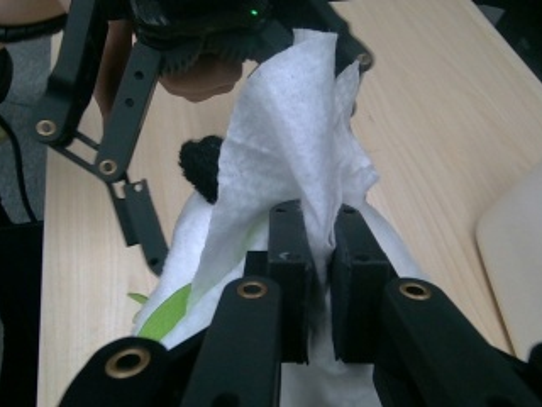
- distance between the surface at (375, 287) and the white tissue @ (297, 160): 4 cm.
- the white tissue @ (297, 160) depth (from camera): 9 cm.
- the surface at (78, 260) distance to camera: 31 cm.
